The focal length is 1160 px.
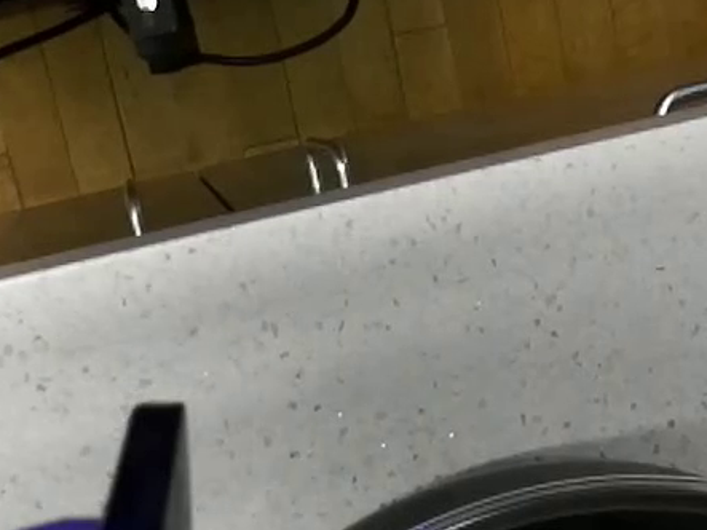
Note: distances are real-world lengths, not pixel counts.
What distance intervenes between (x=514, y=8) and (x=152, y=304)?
96.8 centimetres

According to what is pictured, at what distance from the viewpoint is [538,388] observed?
36.8cm

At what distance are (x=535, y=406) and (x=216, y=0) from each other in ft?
2.926

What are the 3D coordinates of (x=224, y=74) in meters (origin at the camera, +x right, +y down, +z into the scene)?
(-0.133, -0.194, 1.191)

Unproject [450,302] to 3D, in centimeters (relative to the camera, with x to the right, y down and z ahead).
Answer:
(2.9, 1.2, 35.9)

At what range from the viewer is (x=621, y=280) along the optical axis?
369 mm

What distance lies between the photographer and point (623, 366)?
373mm

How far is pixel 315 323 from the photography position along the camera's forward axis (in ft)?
1.154

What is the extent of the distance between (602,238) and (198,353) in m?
0.129

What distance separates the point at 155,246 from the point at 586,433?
148mm

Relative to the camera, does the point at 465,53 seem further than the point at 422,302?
Yes

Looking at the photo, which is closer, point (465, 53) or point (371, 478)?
point (371, 478)

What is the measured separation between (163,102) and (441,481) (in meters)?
0.880

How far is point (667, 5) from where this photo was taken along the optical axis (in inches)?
50.11

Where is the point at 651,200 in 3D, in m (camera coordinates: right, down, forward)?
(0.091, -0.020, 0.367)

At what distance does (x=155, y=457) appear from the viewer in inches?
5.32

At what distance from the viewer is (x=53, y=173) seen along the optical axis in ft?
3.838

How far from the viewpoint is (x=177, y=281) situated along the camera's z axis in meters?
0.342

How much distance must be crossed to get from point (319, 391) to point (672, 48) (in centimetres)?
102.6

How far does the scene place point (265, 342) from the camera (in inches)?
13.76
